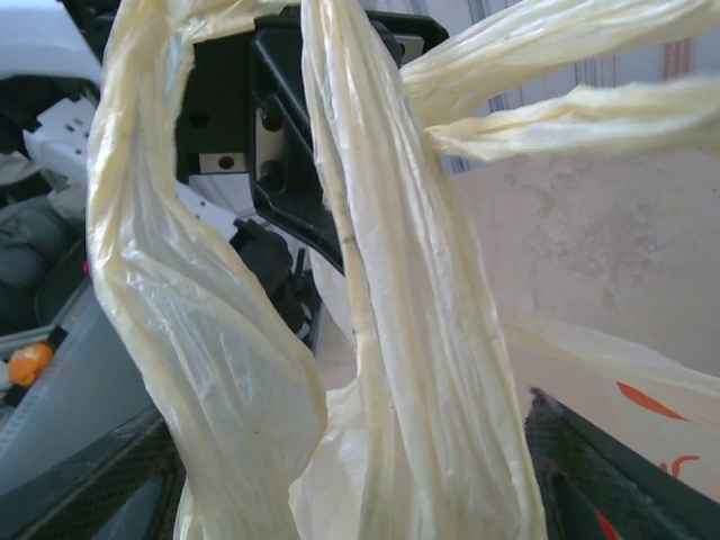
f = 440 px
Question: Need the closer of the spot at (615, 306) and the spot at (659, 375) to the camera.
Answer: The spot at (659, 375)

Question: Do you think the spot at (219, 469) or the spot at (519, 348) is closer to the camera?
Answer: The spot at (219, 469)

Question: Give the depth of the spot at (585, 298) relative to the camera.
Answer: Roughly 41cm

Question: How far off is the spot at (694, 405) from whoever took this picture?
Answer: Roughly 32cm

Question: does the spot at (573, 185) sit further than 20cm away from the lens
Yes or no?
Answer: Yes

